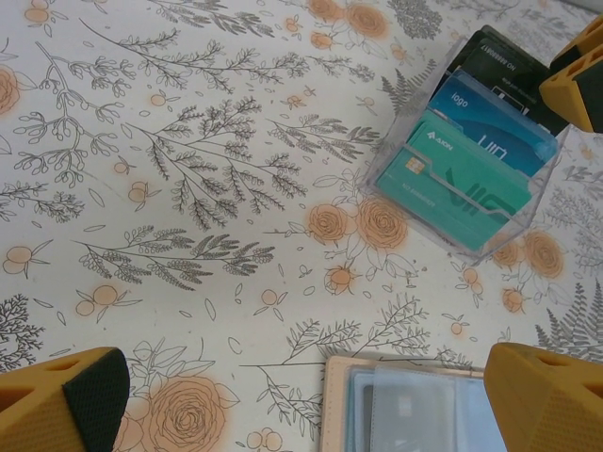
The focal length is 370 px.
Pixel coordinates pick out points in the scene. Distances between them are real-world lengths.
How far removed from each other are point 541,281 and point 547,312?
2.4 centimetres

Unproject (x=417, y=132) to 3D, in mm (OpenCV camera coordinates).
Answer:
(78, -61, 238)

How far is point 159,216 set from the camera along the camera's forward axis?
0.724 ft

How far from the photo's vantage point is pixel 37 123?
217 mm

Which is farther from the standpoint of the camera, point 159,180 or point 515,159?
point 515,159

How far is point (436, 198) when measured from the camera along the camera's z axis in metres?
0.255

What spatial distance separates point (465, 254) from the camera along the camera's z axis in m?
0.277

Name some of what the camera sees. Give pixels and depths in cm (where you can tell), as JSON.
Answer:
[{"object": "credit cards", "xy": [415, 414], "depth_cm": 22.2}, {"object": "clear plastic box", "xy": [379, 170]}, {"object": "teal card", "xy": [452, 193], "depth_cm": 25.1}, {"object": "card holder", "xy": [334, 414], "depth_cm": 21.2}]

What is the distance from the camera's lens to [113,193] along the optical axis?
217mm

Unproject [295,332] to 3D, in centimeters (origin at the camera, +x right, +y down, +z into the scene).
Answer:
(-0.1, 6.4, 22.1)

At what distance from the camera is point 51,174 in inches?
8.28

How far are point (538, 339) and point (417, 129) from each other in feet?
0.592

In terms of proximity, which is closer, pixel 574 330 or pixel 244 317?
pixel 244 317

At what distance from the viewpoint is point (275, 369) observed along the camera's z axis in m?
0.211

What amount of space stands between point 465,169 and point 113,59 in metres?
0.245

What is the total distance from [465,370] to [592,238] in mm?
188

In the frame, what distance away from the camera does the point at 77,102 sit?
0.750 feet

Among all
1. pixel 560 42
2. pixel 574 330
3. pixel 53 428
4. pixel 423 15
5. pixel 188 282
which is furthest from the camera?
pixel 560 42
